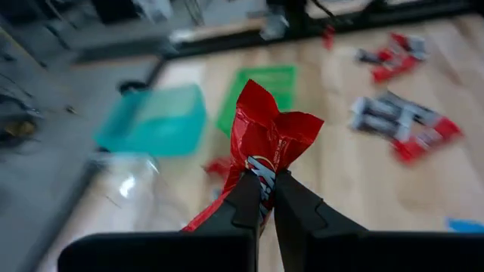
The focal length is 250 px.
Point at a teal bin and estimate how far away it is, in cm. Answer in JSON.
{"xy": [153, 125], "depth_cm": 51.3}
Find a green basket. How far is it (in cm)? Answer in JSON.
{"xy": [274, 78], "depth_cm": 45.7}
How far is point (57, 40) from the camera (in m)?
3.968
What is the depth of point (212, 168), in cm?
37.3
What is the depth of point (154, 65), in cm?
65.8
